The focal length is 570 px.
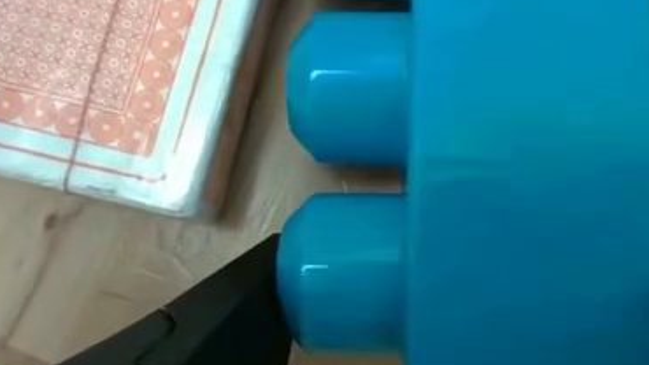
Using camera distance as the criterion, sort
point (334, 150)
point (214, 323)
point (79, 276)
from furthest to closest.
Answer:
point (79, 276)
point (334, 150)
point (214, 323)

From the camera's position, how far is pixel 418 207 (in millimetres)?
84

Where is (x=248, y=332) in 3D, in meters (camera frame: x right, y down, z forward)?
(-0.010, 0.020, 0.080)

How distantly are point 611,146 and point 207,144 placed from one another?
6.5 cm

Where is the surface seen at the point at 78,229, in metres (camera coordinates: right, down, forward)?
(-0.047, 0.009, 0.117)

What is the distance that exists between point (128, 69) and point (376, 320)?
0.059 metres

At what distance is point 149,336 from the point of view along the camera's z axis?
7.0cm

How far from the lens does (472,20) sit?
0.086 meters

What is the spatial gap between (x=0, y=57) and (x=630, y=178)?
0.104 m

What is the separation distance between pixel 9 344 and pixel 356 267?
0.072m

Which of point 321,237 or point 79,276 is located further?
point 79,276

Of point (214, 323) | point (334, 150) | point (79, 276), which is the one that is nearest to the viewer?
point (214, 323)

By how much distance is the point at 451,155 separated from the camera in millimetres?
84

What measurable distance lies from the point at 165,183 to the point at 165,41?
0.024 metres

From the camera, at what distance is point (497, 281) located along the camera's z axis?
3.18 inches

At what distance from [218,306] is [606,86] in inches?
2.56

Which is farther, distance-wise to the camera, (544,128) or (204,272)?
(204,272)

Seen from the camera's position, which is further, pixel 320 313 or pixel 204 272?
pixel 204 272

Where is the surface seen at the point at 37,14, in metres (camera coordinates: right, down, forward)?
(-0.048, -0.029, 0.102)

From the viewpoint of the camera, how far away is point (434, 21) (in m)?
0.087

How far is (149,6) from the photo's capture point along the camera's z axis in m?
0.102

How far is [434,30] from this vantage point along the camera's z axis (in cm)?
8.7

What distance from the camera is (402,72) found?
0.291ft
